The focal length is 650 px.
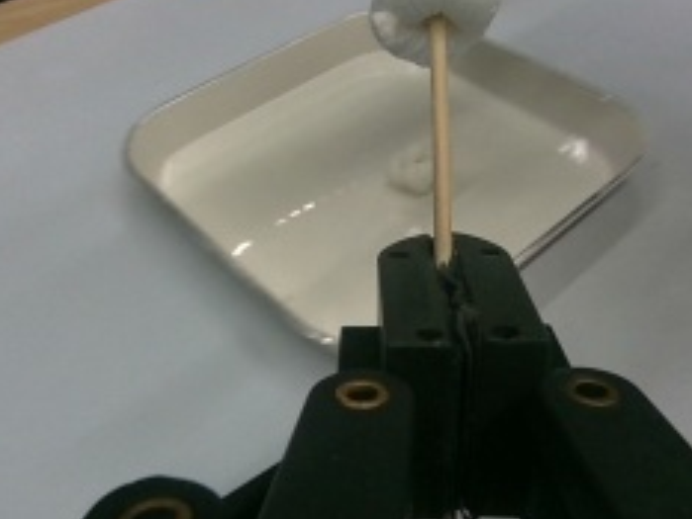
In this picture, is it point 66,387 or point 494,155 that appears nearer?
point 66,387

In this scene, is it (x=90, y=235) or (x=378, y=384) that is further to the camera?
(x=90, y=235)

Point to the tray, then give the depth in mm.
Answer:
(197, 173), 252 mm

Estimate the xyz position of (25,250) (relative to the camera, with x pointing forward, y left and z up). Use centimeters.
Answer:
(23.4, 11.4, 0.3)

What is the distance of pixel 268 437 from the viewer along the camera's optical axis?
176 mm

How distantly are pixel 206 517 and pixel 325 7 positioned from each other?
0.320m

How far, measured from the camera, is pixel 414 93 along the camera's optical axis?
0.277 metres

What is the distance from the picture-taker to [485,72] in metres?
0.270

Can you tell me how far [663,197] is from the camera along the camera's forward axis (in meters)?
0.227

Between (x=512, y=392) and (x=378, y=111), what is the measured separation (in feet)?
0.686

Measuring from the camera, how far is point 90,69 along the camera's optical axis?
1.030ft

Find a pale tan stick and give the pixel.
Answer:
(438,137)

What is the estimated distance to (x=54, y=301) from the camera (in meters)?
0.216

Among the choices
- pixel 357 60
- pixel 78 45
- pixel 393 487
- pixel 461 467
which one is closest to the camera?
pixel 393 487

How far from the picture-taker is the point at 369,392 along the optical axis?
0.074 m

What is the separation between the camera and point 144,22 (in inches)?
13.46

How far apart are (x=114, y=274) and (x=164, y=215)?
3.1 centimetres

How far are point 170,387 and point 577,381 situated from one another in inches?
5.58

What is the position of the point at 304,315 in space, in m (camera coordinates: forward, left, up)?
(0.201, 0.013, -0.018)
